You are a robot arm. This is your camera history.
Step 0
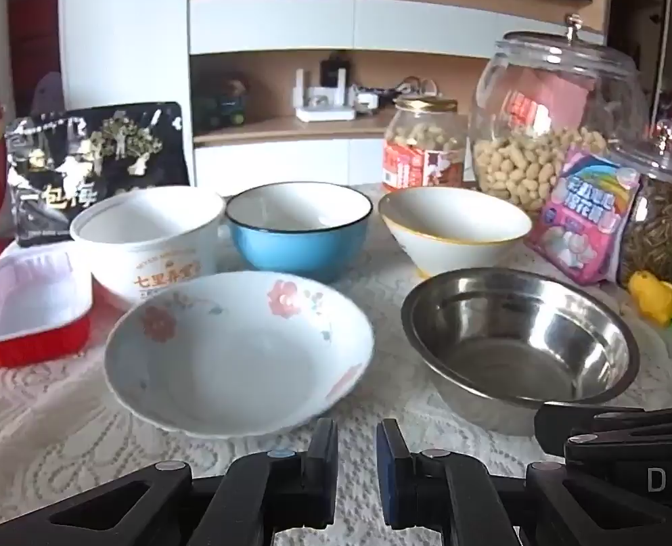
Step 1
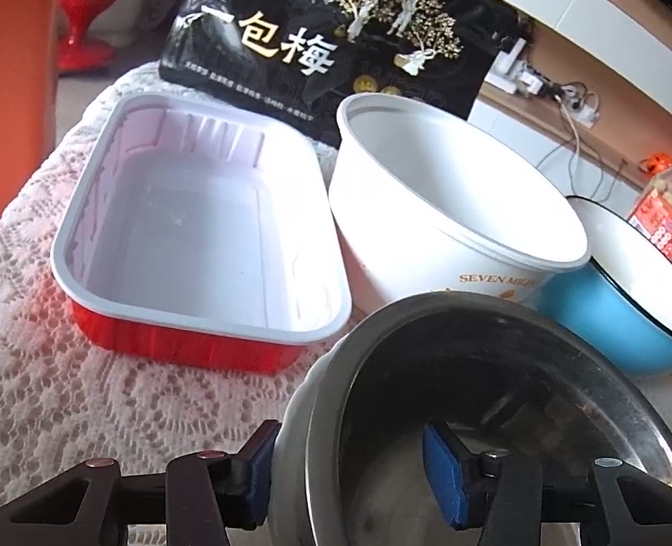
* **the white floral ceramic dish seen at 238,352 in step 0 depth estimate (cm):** 38.5
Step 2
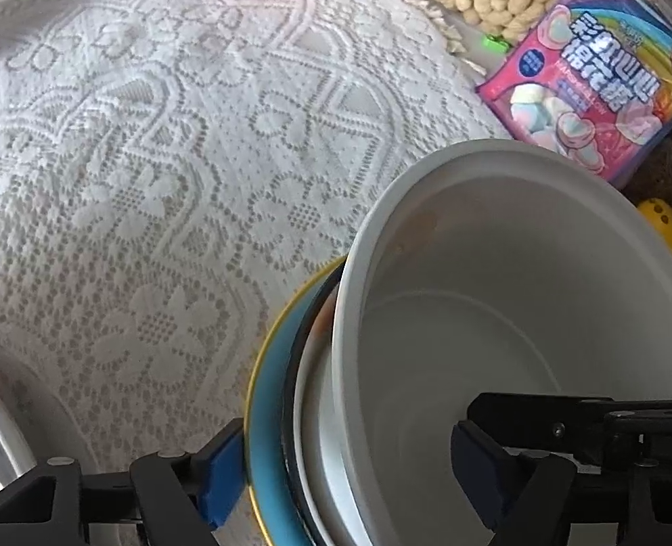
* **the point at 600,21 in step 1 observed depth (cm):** 134.5
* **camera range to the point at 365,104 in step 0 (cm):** 209.0
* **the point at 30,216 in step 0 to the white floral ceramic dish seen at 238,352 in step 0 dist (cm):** 37.6
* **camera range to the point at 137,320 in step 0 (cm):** 36.6
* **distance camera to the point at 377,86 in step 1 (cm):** 35.6
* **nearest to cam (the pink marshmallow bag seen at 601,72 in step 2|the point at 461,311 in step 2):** point at 461,311 in step 2
